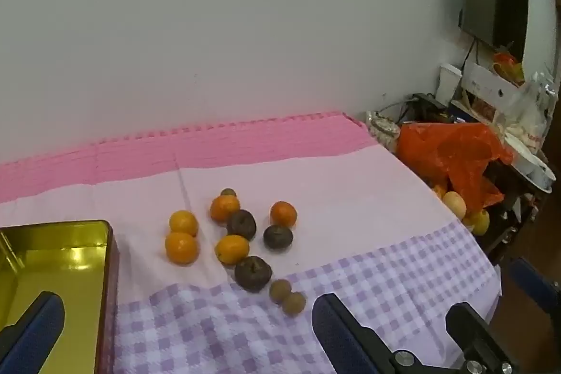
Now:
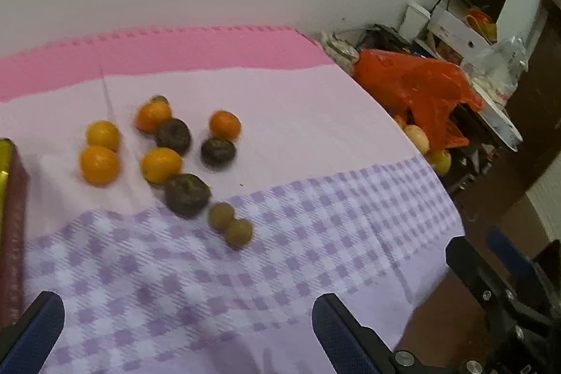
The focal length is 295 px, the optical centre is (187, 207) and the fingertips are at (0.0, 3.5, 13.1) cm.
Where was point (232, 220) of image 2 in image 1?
[289, 293]
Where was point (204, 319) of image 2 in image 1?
[263, 367]
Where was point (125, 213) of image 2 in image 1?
[203, 286]
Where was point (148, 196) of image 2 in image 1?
[222, 274]
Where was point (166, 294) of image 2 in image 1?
[235, 349]
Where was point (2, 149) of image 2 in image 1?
[99, 228]
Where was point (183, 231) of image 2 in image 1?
[249, 302]
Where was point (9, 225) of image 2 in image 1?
[108, 291]
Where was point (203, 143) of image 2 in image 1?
[265, 229]
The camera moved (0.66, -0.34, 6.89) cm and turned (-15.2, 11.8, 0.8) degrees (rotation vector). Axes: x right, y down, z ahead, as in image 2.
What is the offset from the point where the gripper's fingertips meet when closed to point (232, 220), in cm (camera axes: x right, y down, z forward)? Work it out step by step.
In image 1: (289, 293)
Lens distortion: too large to triangulate
Depth: about 25.9 cm
Right of the camera = (x - centre x) * depth / focal length = (232 - 187) * 25.9 / 295 = 4.0 cm
Down from the camera = (y - centre y) * depth / focal length = (220 - 207) * 25.9 / 295 = 1.1 cm
From the fingertips = (right, down, depth) - fingertips = (4.0, 1.1, 25.9) - (0.0, 3.5, 13.1) = (4.0, -2.4, 12.8) cm
Between the fingers? no
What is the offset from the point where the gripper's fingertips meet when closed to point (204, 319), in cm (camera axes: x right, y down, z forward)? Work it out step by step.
In image 1: (263, 367)
Lens distortion: too large to triangulate
Depth: about 19.8 cm
Right of the camera: about 1.2 cm
Down from the camera: about 8.0 cm
From the fingertips = (right, down, depth) - fingertips = (1.2, 8.0, 19.8) - (0.0, 3.5, 13.1) = (1.2, 4.5, 6.7) cm
Between the fingers? no
